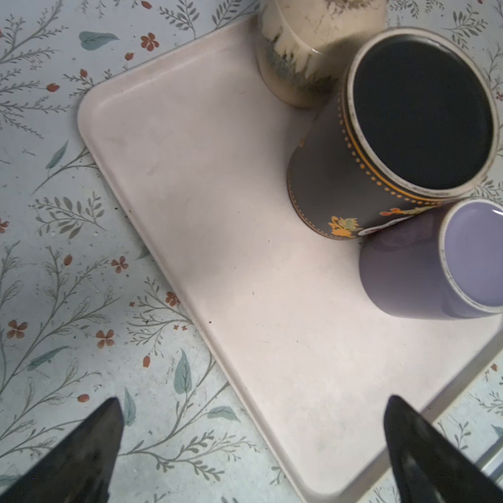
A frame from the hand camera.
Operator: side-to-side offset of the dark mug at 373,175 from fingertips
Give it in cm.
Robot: right 6.8 centimeters
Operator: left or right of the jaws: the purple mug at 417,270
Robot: right
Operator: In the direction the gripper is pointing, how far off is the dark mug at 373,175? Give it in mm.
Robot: 98 millimeters
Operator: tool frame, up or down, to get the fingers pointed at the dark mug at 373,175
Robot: up
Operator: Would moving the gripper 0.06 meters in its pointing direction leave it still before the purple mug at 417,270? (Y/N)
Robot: Y
